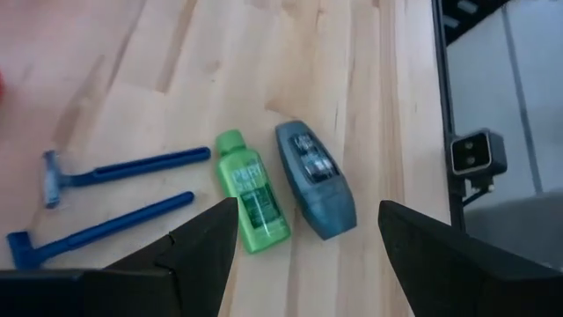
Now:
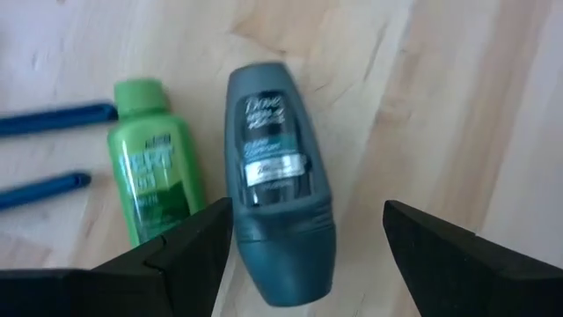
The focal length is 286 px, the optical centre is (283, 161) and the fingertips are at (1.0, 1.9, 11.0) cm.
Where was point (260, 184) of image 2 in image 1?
[317, 173]
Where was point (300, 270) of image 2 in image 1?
[341, 213]
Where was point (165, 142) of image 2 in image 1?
[256, 161]
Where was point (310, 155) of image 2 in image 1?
[331, 159]
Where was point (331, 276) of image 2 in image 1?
[355, 215]
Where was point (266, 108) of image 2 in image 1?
[306, 140]
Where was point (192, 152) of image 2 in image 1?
[265, 169]
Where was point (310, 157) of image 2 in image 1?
[331, 160]
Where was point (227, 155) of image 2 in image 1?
[288, 165]
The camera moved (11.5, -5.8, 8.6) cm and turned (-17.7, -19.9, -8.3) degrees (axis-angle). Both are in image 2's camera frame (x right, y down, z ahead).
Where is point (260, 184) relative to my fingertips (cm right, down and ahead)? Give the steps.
Same point in image 1: (317, 173)
Lens distortion: small
With the camera's turn undone = (317, 173) rotated by (17.7, 19.9, 8.3) degrees = (435, 92)
Parallax in x = 435 − 260 = 175 px
Pixels from centre = 435 − 283 = 152 px
Depth = (focal length × move right − pixels from centre × move ahead) / parallax = (286 × 11.5 − 152 × 8.6) / 175 = (3289 − 1307.2) / 175 = 1981.8 / 175 = 11.3 cm
Right of the camera = (x − centre x) × depth / focal length = (260 − 283) × 11.3 / 286 = -0.9 cm
Down from the camera = (y − centre y) × depth / focal length = (184 − 161) × 11.3 / 286 = 0.9 cm
From the fingertips = (right, down, depth) − fingertips = (-0.9, 0.9, 11.3) − (1.0, 1.9, 11.0) = (-1.9, -1.0, 0.3) cm
Between the fingers? maybe
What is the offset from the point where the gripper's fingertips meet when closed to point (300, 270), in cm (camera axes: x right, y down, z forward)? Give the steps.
Same point in image 1: (341, 213)
Lens distortion: small
With the camera's turn undone = (341, 213) rotated by (17.7, 19.9, 8.3) degrees = (453, 141)
Parallax in x = 453 − 300 = 153 px
Pixels from centre = 453 − 283 = 170 px
Depth = (focal length × move right − pixels from centre × move ahead) / parallax = (286 × 11.5 − 170 × 8.6) / 153 = (3289 − 1462) / 153 = 1827 / 153 = 11.9 cm
Right of the camera = (x − centre x) × depth / focal length = (300 − 283) × 11.9 / 286 = 0.7 cm
Down from the camera = (y − centre y) × depth / focal length = (270 − 161) × 11.9 / 286 = 4.5 cm
From the fingertips = (right, down, depth) − fingertips = (0.7, 4.5, 11.9) − (1.0, 1.9, 11.0) = (-0.3, 2.6, 0.9) cm
Between the fingers? no
